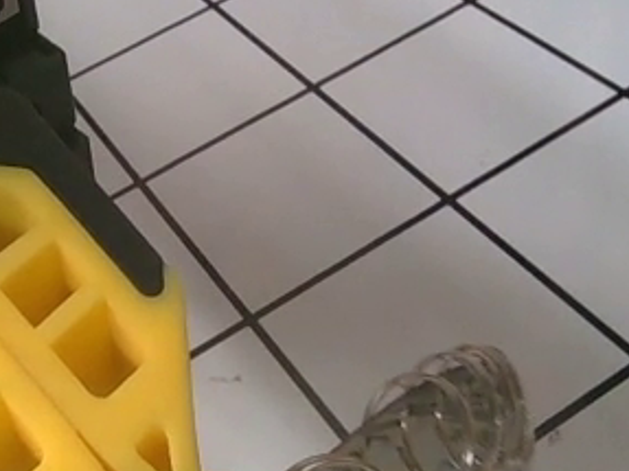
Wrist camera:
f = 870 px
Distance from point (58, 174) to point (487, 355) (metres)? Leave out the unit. 0.233
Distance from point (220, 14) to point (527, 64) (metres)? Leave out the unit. 0.170
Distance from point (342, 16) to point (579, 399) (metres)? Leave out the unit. 0.246
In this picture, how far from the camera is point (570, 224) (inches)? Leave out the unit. 14.4
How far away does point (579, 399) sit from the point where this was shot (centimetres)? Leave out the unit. 31.6
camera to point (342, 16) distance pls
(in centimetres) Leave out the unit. 47.3
